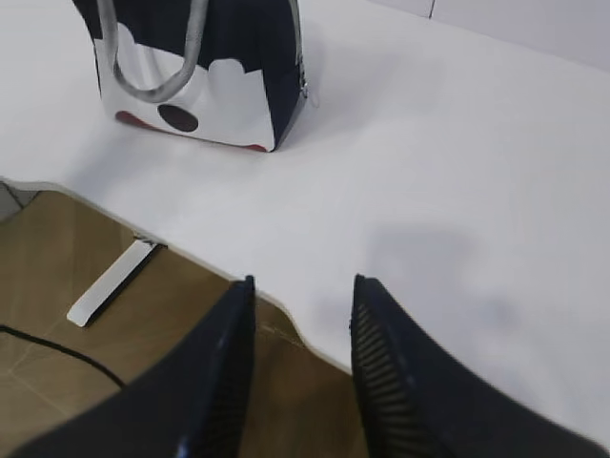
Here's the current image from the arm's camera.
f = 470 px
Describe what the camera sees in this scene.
A white tabletop fills most of the view, with a black and white bag with a grey handle standing near its far left side. Below the table edge there is a brown floor with a white strip-like object and a dark cable. Two dark gripper fingers reach in from the bottom of the picture.
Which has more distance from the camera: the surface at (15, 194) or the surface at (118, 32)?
The surface at (15, 194)
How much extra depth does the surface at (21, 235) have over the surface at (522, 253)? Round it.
Approx. 101 cm
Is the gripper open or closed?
It is open.
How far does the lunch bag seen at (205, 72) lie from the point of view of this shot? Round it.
Approx. 50 cm
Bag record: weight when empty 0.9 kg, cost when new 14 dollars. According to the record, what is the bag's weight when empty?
The bag weighs 0.9 kg when empty.
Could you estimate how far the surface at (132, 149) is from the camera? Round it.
Approx. 59 cm
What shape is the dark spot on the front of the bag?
The dark spot is oval.
